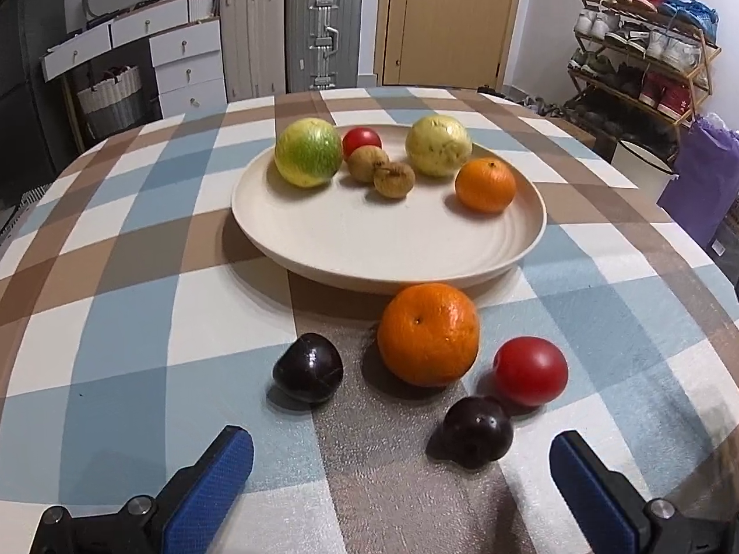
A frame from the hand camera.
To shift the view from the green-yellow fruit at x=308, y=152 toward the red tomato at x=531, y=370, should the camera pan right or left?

right

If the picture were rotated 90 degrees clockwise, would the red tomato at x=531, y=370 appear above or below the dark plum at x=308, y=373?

below

